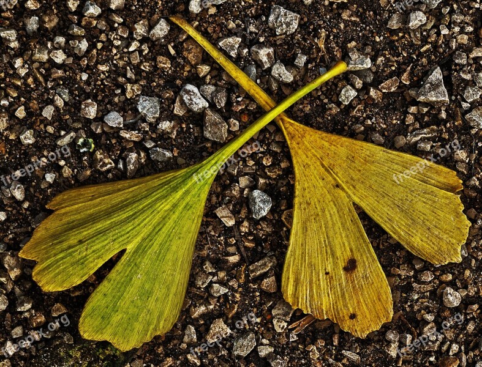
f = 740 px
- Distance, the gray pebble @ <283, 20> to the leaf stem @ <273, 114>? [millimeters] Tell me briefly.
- Close to 23mm.
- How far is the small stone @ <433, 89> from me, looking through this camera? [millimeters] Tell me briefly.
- I'd say 172mm.
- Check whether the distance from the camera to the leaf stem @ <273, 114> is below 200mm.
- Yep
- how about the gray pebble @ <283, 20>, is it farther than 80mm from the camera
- Yep
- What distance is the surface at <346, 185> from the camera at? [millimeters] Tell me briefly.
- Somewhere near 169mm.
